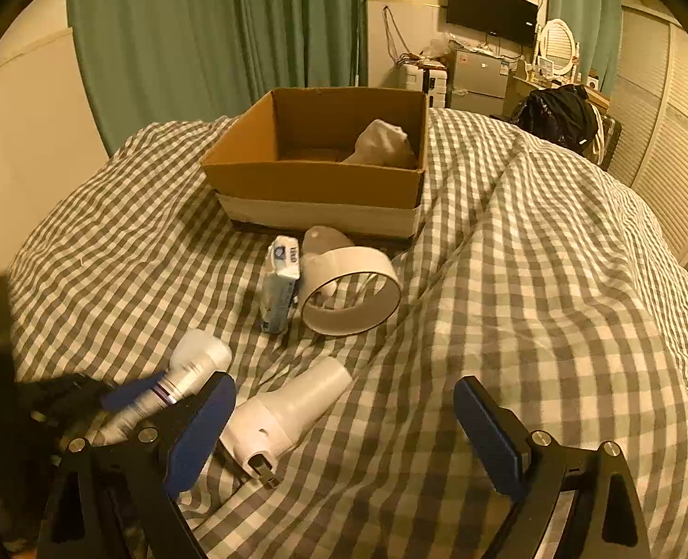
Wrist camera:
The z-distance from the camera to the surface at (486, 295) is 16.6 cm.
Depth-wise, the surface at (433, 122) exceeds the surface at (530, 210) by 18.1 cm.
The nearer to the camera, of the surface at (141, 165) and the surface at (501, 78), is the surface at (141, 165).
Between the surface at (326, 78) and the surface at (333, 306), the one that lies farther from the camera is the surface at (326, 78).
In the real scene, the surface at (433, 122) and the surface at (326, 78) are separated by 199.8 cm, point to point.
